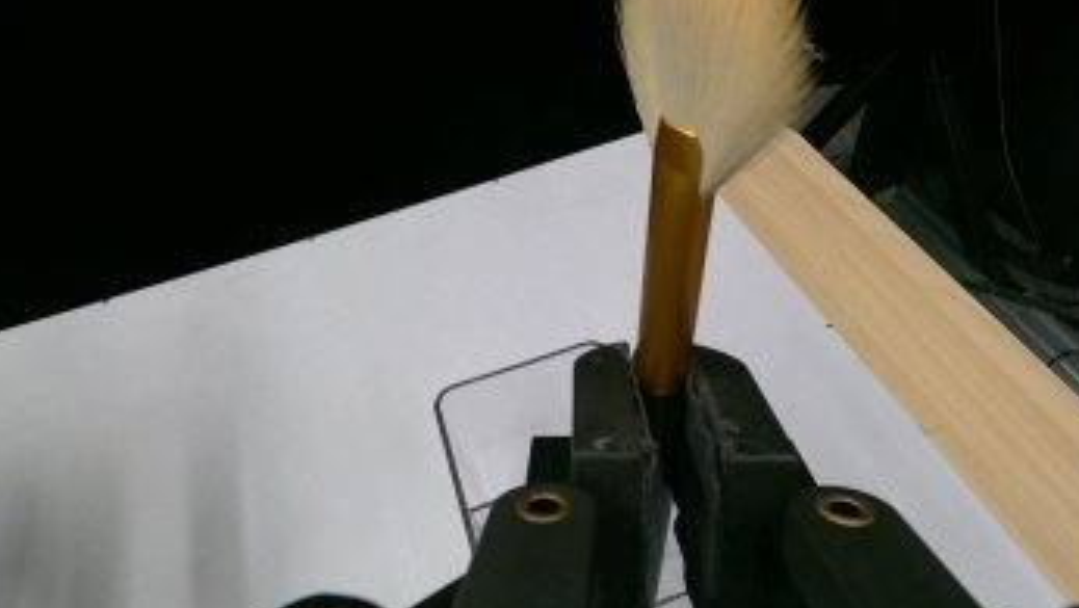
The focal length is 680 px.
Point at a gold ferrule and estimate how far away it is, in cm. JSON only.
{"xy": [681, 207], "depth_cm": 8.4}
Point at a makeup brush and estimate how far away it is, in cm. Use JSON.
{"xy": [700, 85], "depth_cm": 8.1}
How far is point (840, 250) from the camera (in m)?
0.427
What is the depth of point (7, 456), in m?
0.348
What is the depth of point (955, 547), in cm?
28.4
